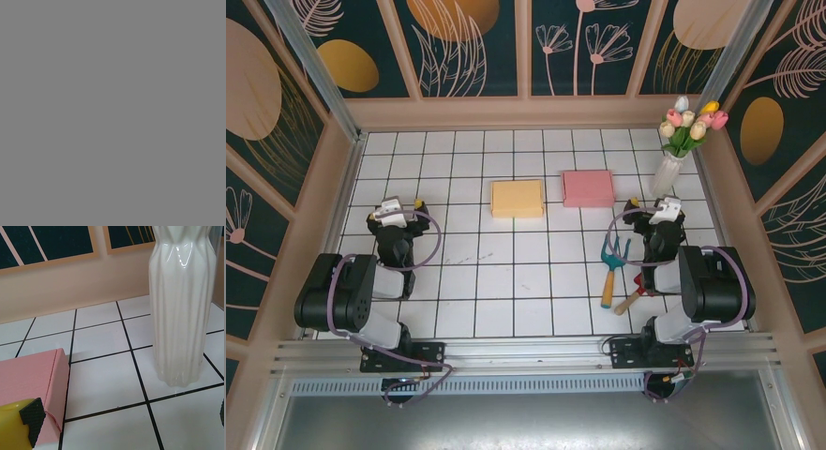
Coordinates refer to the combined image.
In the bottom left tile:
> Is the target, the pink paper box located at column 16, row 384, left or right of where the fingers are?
left
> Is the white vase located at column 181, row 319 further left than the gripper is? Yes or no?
no
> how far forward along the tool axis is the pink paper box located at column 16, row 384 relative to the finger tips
9.4 cm
